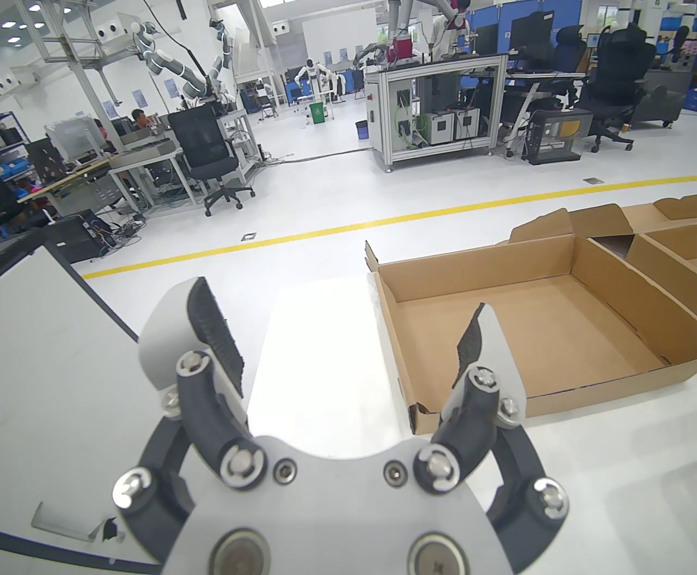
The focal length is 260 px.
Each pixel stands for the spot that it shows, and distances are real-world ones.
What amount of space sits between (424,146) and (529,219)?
5.381 feet

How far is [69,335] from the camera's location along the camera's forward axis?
400 mm

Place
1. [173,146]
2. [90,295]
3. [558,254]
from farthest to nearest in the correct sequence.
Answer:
1. [173,146]
2. [90,295]
3. [558,254]

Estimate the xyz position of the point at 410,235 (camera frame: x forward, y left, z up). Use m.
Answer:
(1.864, -0.508, 0.401)

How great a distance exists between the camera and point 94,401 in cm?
41.7

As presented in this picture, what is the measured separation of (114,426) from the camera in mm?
433

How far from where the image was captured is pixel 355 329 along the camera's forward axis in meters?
0.403

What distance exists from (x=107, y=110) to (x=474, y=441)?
19.600ft

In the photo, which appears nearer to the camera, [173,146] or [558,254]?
[558,254]

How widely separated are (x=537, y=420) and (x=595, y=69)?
3.763 m

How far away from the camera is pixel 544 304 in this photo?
1.207 ft

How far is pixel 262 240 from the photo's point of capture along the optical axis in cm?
219.4

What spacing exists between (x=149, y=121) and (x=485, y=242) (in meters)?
5.079

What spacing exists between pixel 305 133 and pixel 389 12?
8.831 ft

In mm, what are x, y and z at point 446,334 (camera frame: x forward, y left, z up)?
(359, -149, -59)

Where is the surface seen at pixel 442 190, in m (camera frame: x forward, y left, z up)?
(2.334, -0.932, 0.916)

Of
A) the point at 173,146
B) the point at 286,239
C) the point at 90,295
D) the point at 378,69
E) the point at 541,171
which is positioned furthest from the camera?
the point at 173,146

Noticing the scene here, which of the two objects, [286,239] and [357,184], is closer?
[286,239]

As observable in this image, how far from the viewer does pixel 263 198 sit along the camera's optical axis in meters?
2.953

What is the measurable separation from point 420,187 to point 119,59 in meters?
4.422

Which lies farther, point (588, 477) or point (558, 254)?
point (558, 254)

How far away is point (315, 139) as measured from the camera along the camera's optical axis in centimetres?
462.3

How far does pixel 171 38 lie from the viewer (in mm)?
3091
